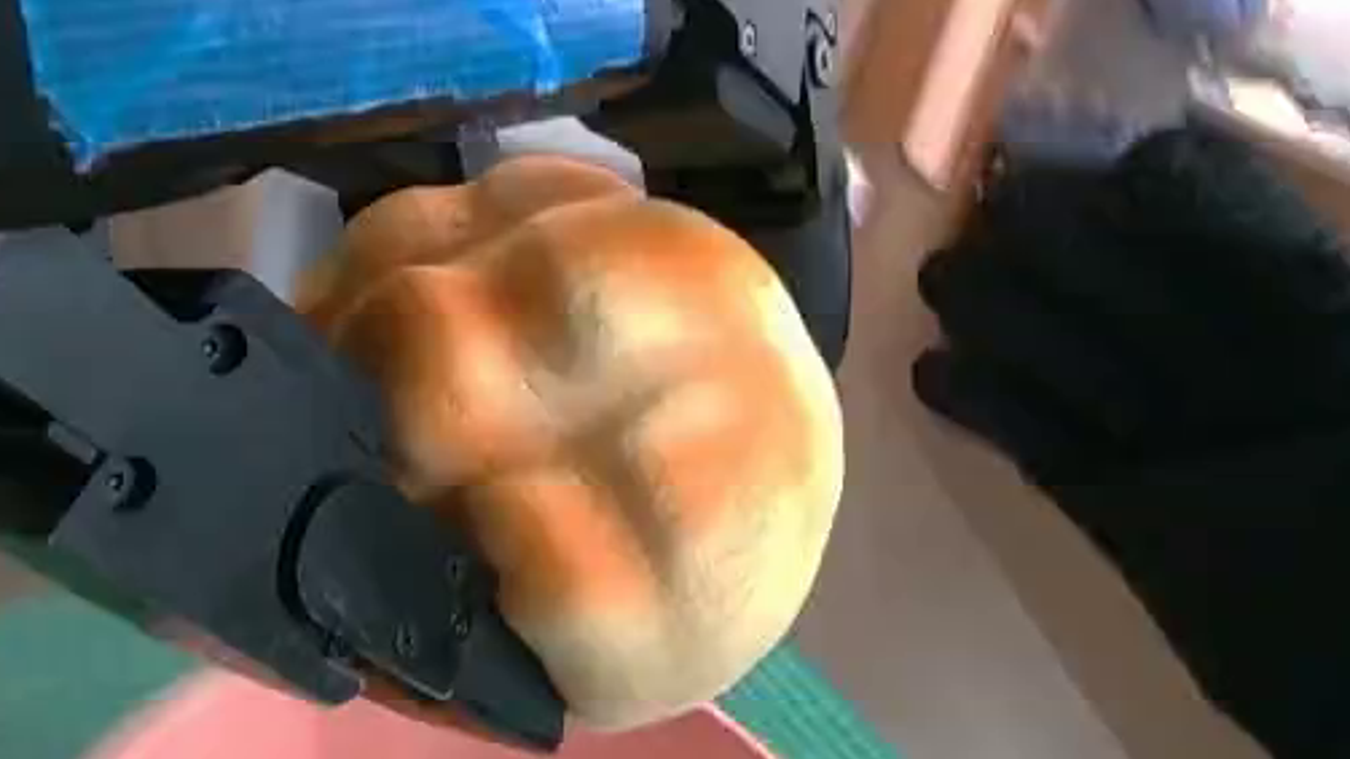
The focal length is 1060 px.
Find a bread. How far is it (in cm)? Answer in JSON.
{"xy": [605, 382], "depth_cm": 10.7}
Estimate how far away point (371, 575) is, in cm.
8.9
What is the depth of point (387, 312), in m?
0.11
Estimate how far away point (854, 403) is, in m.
2.43
